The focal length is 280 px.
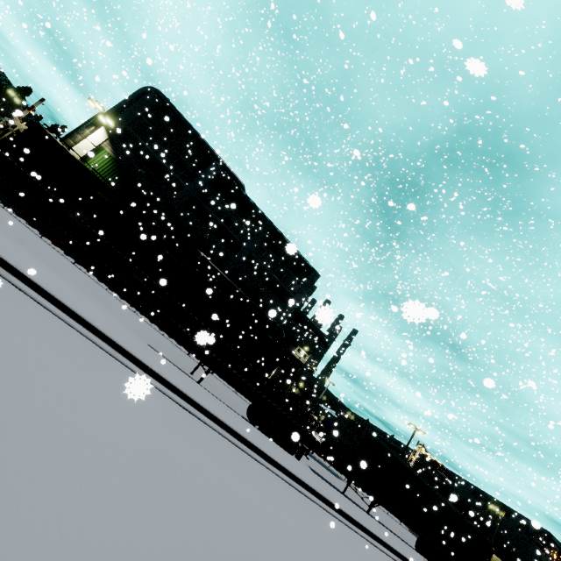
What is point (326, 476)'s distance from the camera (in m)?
19.8

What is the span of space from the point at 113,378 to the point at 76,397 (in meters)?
1.91

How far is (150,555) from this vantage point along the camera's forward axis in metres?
2.89

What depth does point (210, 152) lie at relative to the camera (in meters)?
29.2

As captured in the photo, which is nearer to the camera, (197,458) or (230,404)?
(197,458)

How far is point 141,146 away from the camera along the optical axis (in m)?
25.9

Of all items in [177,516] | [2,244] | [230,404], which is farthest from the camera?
[230,404]

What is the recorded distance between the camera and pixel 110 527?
9.23 feet

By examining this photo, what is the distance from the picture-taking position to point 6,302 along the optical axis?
5.55m

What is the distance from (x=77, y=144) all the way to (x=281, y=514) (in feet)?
97.2

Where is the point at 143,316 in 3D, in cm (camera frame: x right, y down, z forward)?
(-860, 228, 1759)

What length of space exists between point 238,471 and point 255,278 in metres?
23.8

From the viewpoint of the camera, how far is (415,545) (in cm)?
2109

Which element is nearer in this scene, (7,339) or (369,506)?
(7,339)

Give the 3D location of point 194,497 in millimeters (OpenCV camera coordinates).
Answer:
(-1366, 3432, 4438)

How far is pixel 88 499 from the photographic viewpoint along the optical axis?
290cm

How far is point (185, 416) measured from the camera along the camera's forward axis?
7566 mm

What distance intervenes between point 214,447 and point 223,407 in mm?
4003

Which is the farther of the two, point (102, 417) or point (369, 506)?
point (369, 506)

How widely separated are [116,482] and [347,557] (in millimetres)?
7287

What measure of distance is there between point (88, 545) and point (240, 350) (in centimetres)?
2195

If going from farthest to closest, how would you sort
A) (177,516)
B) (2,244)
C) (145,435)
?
1. (2,244)
2. (145,435)
3. (177,516)

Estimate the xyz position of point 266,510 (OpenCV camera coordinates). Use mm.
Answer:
(-314, 4999, 6094)
